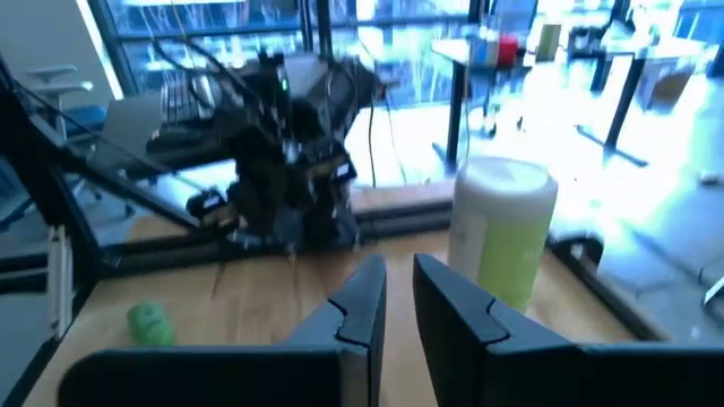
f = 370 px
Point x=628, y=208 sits 219 centimetres from the camera.
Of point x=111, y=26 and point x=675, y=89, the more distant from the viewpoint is point x=675, y=89.
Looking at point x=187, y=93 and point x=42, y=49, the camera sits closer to point x=187, y=93.
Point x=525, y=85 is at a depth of 355 centimetres.
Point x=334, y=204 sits 59 centimetres from the camera.
